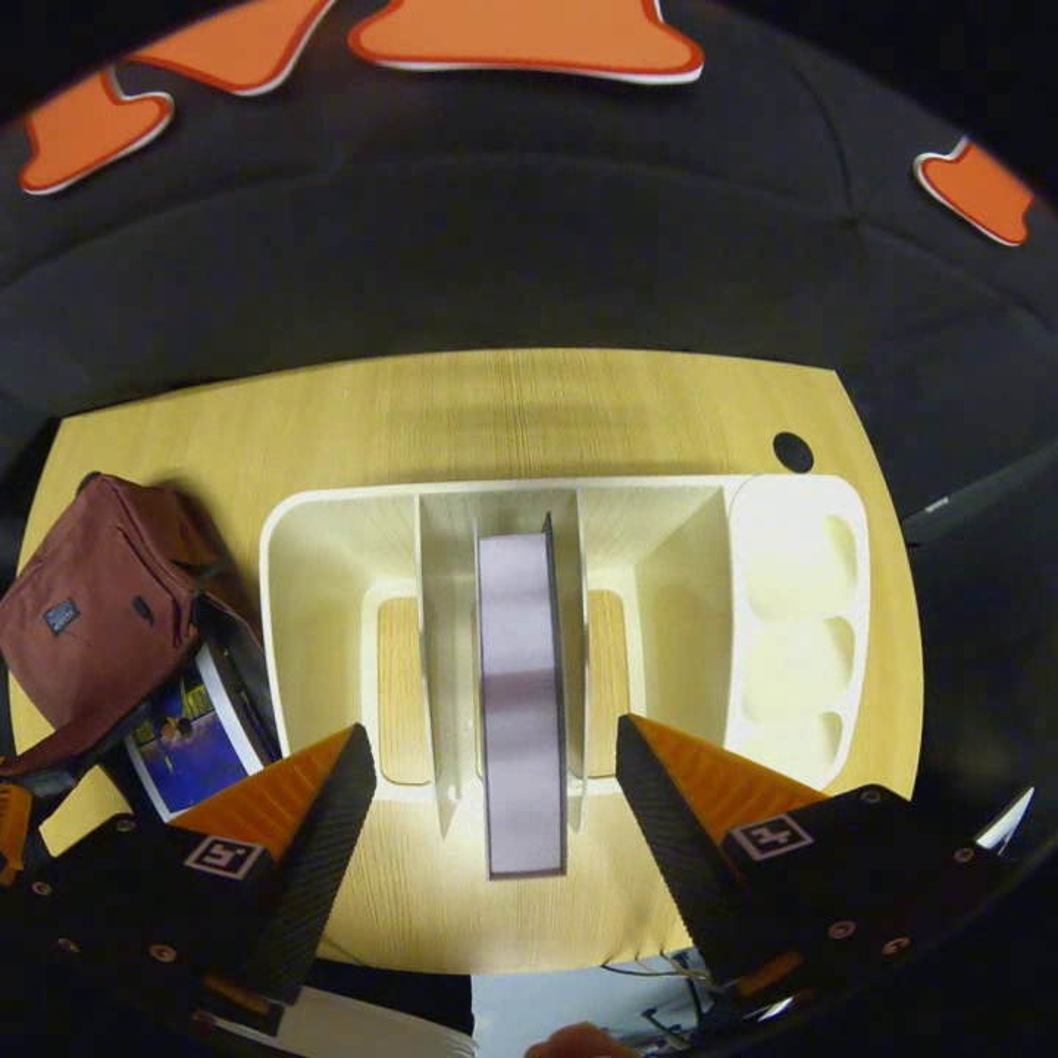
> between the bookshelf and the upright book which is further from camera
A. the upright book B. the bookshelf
B. the bookshelf
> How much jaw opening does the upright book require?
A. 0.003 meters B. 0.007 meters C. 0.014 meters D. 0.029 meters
D. 0.029 meters
